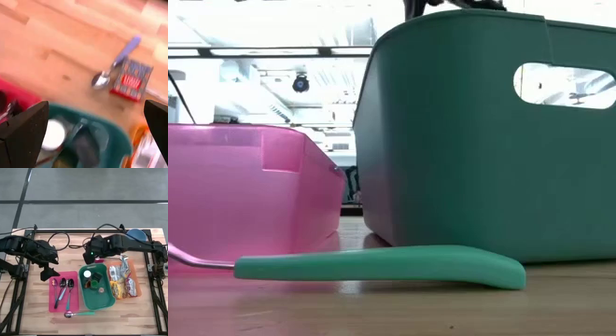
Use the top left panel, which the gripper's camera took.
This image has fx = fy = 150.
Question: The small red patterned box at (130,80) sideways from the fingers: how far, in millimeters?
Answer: right 80 mm

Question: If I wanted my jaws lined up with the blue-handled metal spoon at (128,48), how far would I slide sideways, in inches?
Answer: right 3.4 in

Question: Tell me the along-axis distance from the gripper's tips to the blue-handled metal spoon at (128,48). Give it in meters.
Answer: 0.266 m

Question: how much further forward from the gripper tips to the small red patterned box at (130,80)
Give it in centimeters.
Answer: 19.7 cm

